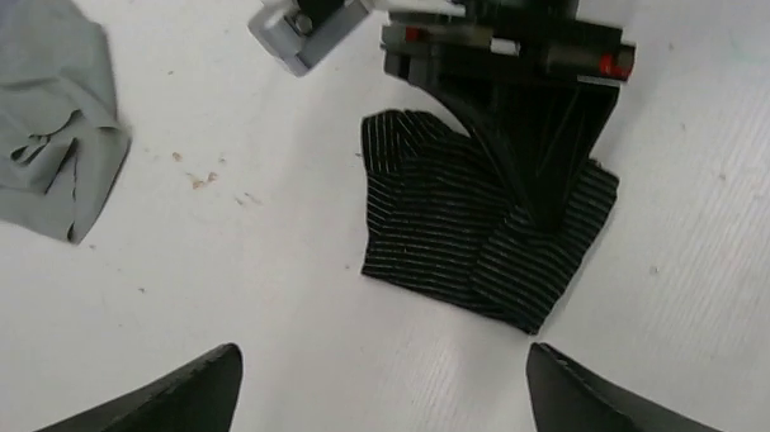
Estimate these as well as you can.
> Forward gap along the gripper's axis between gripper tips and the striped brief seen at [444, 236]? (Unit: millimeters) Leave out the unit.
145
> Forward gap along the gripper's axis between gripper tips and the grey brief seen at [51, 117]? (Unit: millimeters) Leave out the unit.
288
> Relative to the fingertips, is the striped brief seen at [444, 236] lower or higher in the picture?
higher
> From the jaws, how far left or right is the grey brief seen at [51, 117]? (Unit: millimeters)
left 291
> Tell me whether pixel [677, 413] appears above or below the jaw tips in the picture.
below
